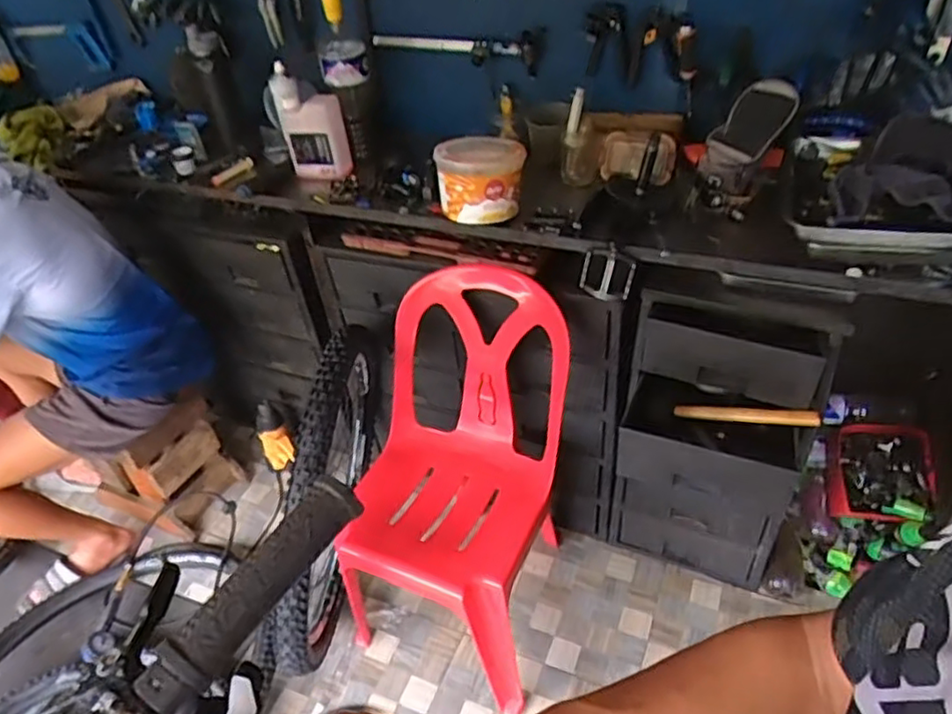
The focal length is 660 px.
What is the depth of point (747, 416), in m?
1.208
